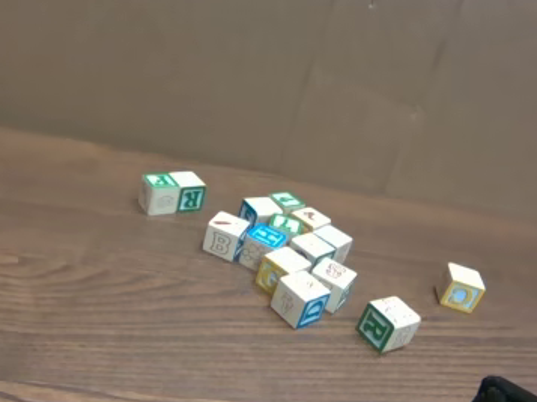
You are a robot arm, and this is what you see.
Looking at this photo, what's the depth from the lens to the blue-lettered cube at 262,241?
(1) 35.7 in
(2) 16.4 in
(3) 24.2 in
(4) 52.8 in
(2) 16.4 in

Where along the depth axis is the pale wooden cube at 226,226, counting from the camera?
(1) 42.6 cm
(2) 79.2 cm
(1) 42.6 cm

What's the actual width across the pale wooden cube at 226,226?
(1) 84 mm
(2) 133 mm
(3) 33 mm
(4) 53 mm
(3) 33 mm

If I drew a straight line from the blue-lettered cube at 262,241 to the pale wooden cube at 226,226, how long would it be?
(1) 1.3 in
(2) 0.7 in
(1) 1.3 in

